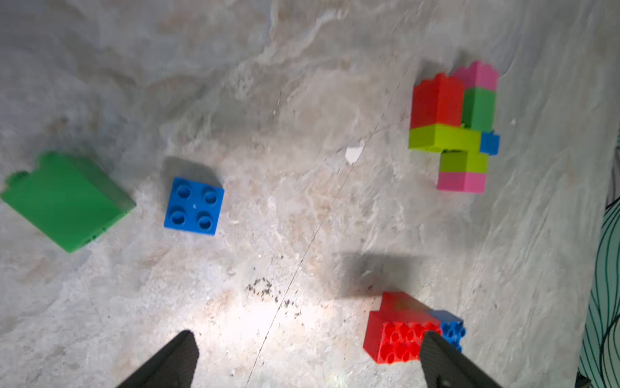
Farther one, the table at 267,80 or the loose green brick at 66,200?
table
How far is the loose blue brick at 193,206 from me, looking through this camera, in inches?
6.2
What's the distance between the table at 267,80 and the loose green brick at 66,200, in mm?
145
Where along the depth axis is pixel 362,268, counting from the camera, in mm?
237
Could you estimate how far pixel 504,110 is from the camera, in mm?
306
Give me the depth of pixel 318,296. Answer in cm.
22.0
